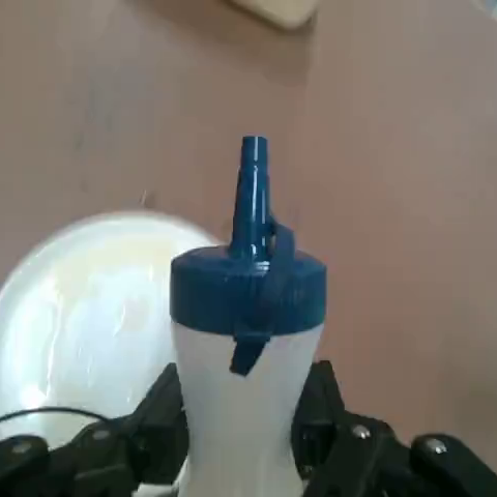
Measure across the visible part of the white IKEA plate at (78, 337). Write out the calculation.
Real size ≈ 13.8 cm
Edge pixels: (56, 405), (127, 212)
Size in pixels = √((127 − 56)² + (405 − 212)²) = 206 px
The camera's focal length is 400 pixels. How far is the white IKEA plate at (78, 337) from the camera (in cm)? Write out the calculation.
Depth = focal length × real size / size in pixels = 400 × 13.8 / 206 = 26.8 cm
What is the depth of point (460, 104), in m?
0.57
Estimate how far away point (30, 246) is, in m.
0.27
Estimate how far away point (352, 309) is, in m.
0.38
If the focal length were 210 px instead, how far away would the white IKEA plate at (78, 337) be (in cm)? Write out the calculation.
Depth = focal length × real size / size in pixels = 210 × 13.8 / 206 = 14.1 cm
